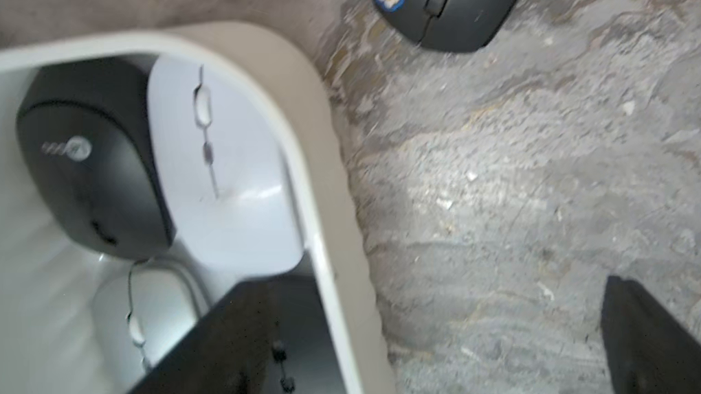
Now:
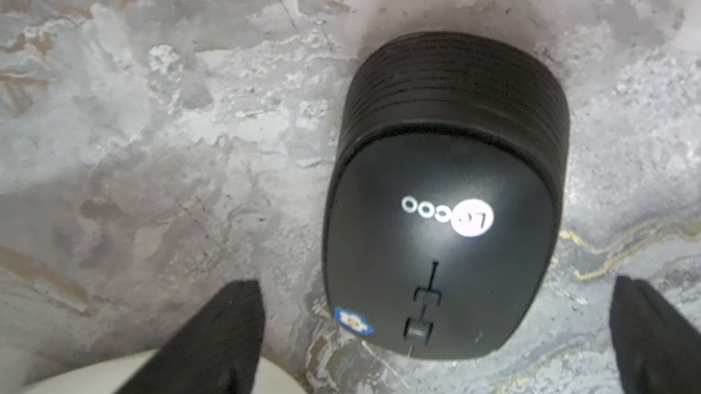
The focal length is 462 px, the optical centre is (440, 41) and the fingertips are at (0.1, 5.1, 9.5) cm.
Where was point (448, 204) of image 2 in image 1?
out of view
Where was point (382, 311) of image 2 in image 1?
out of view
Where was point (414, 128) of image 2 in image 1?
out of view
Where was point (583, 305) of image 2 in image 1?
[548, 45]
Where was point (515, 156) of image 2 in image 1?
out of view
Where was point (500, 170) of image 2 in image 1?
out of view
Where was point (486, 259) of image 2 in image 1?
out of view
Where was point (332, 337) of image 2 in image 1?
[353, 47]
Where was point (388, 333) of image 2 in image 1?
[414, 1]
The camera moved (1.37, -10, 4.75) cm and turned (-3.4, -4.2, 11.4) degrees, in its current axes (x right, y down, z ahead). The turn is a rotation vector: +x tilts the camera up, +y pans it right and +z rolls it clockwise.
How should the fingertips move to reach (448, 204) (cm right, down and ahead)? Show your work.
Match in image 1: out of view, so can't triangulate
Depth ~ 10.2 cm
Right of the camera ~ 0.2 cm
Down from the camera ~ 3.4 cm
From the fingertips = (right, down, depth) - fingertips = (0.2, 3.4, 10.2) - (0.1, 5.1, 9.5) = (0.1, -1.7, 0.7) cm
Is that point where the fingertips would close? maybe
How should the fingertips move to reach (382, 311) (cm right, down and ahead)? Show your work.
Match in image 1: out of view, so can't triangulate
Depth ~ 12.4 cm
Right of the camera ~ -1.6 cm
Down from the camera ~ 6.8 cm
From the fingertips = (right, down, depth) - fingertips = (-1.6, 6.8, 12.4) - (0.1, 5.1, 9.5) = (-1.7, 1.7, 2.9) cm
Is that point where the fingertips would close? no
